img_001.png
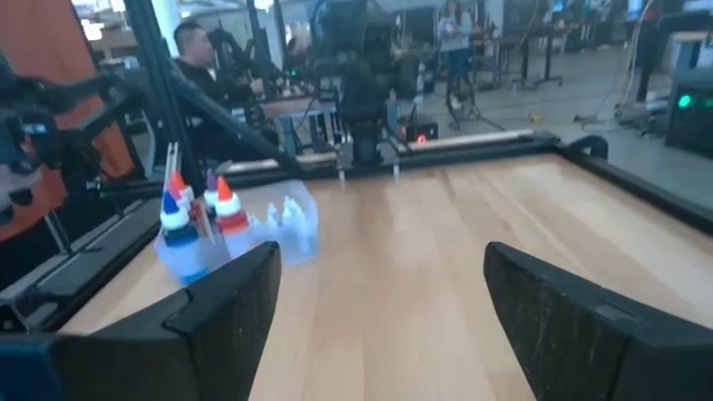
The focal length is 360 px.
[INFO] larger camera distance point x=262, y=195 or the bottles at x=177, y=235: point x=262, y=195
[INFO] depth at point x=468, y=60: 4.58 m
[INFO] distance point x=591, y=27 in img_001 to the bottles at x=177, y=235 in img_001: 5.55 m
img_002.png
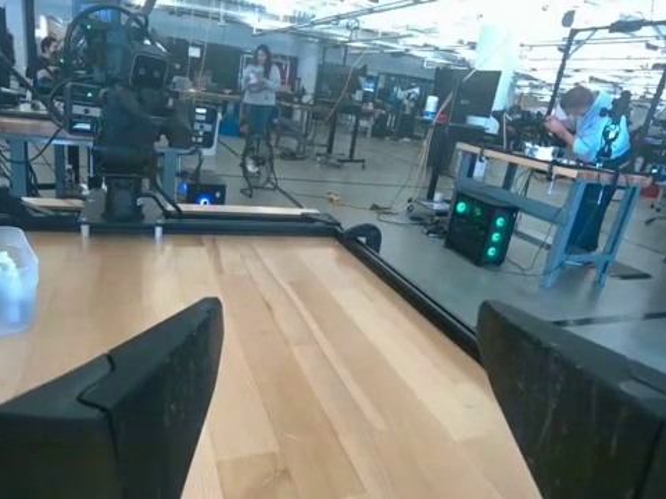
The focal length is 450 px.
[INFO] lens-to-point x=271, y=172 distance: 4.37 m
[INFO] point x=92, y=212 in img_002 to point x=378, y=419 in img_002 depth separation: 0.30 m
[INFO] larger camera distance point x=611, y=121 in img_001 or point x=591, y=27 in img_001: point x=591, y=27 in img_001
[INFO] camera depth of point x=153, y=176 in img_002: 0.69 m
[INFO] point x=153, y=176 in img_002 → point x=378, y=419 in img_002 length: 0.51 m
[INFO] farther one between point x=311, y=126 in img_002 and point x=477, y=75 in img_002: point x=311, y=126 in img_002
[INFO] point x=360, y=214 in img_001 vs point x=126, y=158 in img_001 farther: point x=126, y=158 in img_001
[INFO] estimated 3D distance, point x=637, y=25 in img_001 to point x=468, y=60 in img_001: 1.72 m
